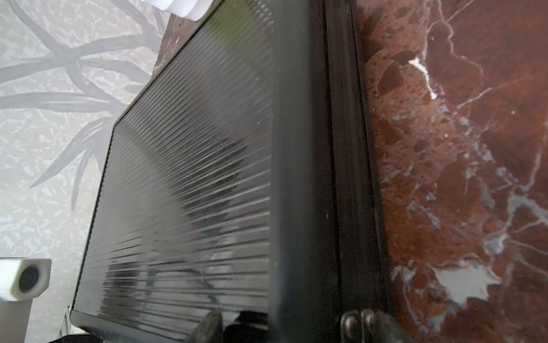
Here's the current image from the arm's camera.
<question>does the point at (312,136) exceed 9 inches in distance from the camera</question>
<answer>no</answer>
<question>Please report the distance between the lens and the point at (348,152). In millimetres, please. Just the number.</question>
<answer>115</answer>
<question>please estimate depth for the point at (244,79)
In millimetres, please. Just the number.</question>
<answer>146</answer>
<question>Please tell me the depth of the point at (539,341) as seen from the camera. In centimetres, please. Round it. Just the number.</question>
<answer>8</answer>
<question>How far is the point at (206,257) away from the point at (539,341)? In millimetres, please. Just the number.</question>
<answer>127</answer>
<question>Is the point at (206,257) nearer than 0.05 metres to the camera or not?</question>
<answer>no</answer>
